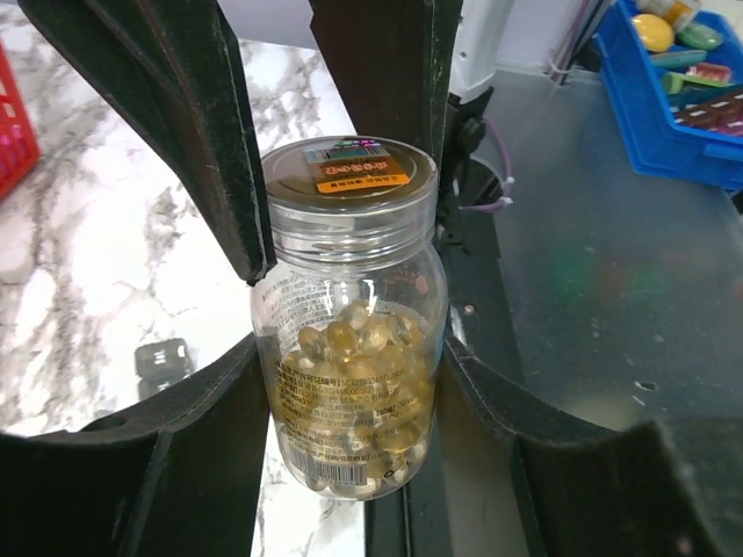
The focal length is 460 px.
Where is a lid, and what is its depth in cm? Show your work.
Pixel: (352, 197)
Edge pixels: (268, 203), (435, 203)
Apparent span = 435 - 268 = 167 px
Real span ≈ 3.4 cm
Distance = focal length * real span / apparent span = 460 * 3.4 / 167 = 9.4 cm
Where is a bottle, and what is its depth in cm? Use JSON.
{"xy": [350, 310], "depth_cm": 9.6}
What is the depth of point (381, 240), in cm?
8.8
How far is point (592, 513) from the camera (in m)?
0.04
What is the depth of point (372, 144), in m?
0.10
